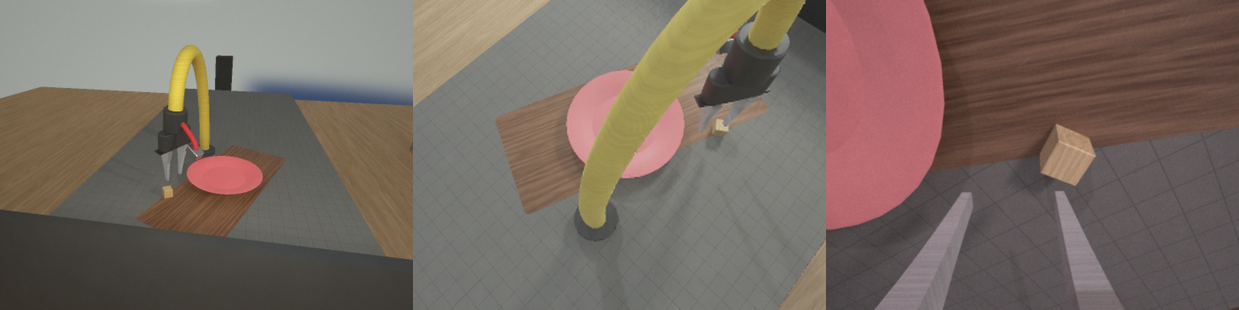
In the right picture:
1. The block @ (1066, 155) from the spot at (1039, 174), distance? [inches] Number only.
2
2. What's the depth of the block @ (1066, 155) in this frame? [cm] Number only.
16
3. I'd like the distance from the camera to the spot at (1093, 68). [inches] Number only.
6
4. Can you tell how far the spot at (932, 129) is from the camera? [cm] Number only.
16
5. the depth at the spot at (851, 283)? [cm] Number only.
28
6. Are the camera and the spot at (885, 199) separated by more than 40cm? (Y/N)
N.
